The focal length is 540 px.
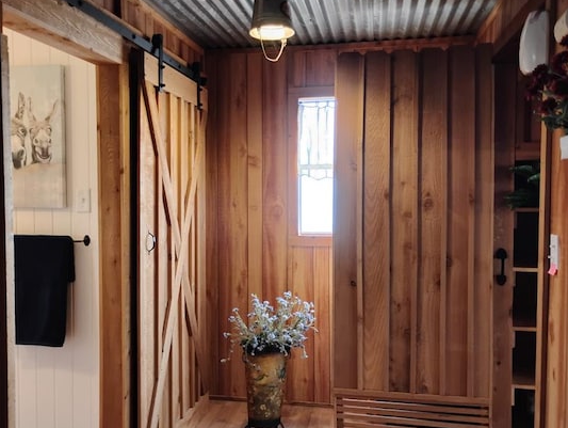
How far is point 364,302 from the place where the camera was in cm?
309

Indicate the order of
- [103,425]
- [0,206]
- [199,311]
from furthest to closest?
[199,311] > [103,425] > [0,206]

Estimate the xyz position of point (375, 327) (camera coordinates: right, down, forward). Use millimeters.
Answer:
(520, 642, 3086)

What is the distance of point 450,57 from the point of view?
2993 millimetres

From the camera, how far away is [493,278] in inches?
117

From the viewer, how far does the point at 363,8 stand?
3.06m

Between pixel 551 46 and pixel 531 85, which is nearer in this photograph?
pixel 531 85

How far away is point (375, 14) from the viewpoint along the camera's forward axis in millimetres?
3176

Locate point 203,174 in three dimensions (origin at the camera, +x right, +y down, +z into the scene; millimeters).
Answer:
(-562, -273, 3758)

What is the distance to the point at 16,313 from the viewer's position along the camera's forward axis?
2.84 metres

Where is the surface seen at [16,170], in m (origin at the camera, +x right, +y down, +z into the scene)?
(-1.44, -0.24, 2.90)

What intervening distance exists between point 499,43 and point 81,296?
8.41 ft

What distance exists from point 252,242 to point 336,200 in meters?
0.94

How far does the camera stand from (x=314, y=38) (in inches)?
143

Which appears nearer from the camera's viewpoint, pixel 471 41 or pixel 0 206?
pixel 0 206

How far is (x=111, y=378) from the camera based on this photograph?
2.58 meters

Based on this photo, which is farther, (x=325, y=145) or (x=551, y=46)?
(x=325, y=145)

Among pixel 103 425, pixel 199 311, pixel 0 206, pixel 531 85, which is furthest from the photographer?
pixel 199 311

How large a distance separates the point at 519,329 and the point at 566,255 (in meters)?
1.36

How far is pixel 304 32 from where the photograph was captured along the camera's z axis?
3485mm

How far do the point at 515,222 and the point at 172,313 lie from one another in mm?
2063

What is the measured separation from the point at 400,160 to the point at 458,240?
55 centimetres

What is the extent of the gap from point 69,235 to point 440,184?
6.68 feet
